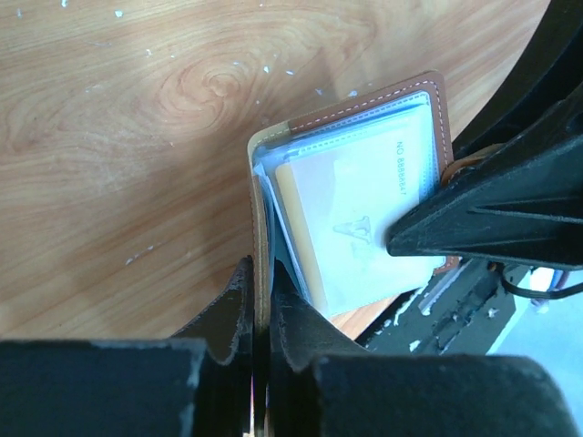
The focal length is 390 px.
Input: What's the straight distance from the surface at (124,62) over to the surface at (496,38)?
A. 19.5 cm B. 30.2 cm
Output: B.
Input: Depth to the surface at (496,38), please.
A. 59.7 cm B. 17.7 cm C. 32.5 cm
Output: C.
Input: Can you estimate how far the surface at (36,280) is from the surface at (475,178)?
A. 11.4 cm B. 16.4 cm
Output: B.
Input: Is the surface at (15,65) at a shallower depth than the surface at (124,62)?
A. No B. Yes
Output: B.
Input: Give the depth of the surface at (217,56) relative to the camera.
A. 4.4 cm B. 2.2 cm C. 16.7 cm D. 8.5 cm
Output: C.
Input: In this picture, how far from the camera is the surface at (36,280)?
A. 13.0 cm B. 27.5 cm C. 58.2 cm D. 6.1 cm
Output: A.
